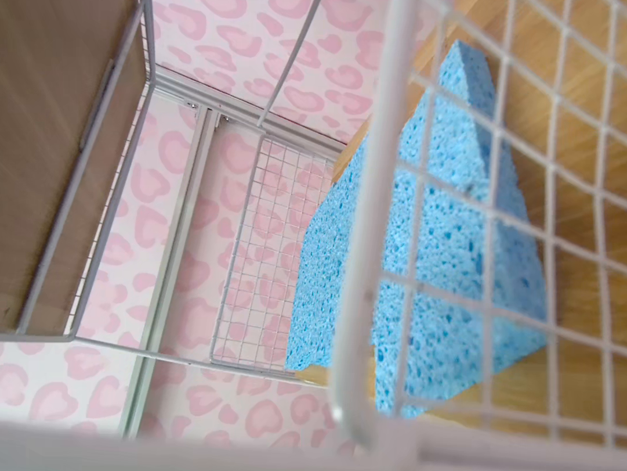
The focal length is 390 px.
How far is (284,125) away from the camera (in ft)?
2.646

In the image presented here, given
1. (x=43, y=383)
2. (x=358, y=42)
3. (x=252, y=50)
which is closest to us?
(x=358, y=42)

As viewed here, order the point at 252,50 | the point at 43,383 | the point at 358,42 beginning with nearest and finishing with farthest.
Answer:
the point at 358,42, the point at 252,50, the point at 43,383

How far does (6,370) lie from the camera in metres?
0.678

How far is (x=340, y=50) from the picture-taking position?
571 mm

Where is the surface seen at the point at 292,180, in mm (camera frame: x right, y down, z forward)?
(-35, -100, 828)

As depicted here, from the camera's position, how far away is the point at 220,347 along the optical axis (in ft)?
2.499

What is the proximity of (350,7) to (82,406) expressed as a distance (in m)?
0.703

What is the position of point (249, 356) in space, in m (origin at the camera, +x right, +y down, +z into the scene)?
(-0.118, 0.224, 0.772)

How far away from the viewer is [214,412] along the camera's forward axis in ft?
2.445

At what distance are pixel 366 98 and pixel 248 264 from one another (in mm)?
364

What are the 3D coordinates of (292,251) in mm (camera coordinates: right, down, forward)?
(-36, 33, 815)

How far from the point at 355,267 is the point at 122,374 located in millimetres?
776

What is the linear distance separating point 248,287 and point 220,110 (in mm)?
311

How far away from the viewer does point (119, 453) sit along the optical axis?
2.01 inches

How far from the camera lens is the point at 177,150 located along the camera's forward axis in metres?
0.777

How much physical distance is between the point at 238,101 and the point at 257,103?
0.033 metres

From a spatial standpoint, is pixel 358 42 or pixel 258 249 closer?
pixel 358 42

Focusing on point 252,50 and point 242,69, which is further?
point 242,69

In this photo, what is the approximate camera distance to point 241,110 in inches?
30.81

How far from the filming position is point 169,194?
0.766 meters

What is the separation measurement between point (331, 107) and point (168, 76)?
0.942ft

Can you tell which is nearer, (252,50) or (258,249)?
(252,50)
